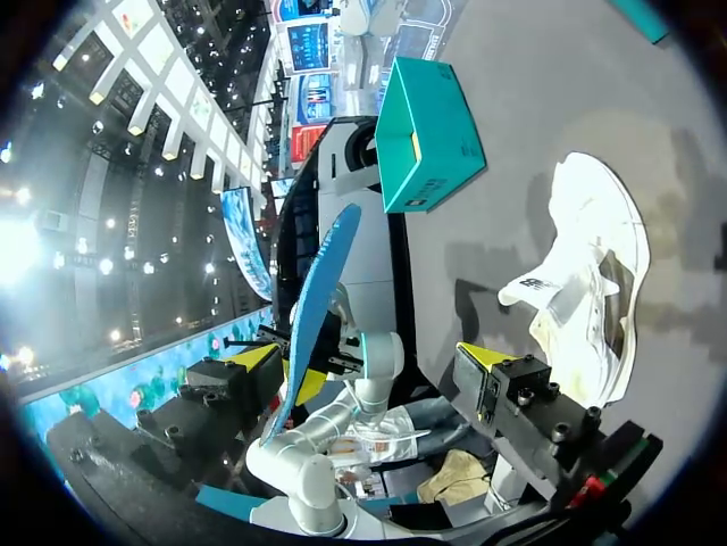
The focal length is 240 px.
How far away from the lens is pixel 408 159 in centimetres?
74.5

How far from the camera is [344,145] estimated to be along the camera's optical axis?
105.77 inches

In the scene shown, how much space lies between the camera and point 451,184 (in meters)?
0.505

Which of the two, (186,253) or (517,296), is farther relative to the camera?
(186,253)

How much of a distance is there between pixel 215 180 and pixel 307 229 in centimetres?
495.0

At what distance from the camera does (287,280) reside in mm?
2650

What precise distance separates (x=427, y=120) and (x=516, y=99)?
175mm

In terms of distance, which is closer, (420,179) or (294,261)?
(420,179)

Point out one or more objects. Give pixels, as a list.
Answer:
- insole [315,308]
- shoe [590,290]

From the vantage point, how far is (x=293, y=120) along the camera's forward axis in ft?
19.905

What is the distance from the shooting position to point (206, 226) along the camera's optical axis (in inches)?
210.97

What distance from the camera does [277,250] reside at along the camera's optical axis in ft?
8.442

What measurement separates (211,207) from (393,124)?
263.14 inches

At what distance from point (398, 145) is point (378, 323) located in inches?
84.88

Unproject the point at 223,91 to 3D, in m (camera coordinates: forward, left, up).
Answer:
(5.227, 4.701, 5.486)

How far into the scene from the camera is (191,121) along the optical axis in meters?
4.231

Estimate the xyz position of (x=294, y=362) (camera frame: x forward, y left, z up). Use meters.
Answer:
(0.156, 0.053, -0.071)

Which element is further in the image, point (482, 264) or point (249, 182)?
point (249, 182)
